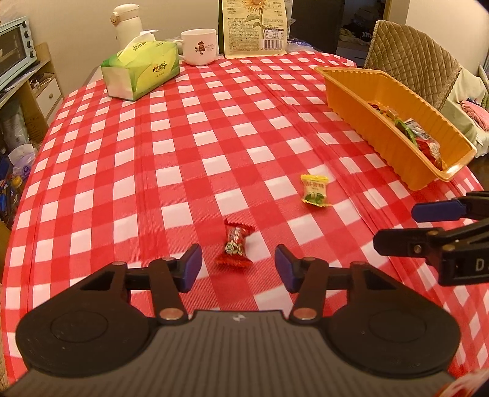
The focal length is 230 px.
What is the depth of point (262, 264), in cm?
19.0
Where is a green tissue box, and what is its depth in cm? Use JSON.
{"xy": [141, 73], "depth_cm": 34.7}
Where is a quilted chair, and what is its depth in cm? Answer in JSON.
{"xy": [409, 58], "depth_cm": 60.7}
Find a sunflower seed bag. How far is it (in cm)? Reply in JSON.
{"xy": [252, 27], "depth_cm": 48.8}
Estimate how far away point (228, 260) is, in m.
0.181
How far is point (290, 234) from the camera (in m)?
0.209
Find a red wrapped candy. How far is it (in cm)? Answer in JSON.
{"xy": [234, 246], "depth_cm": 18.2}
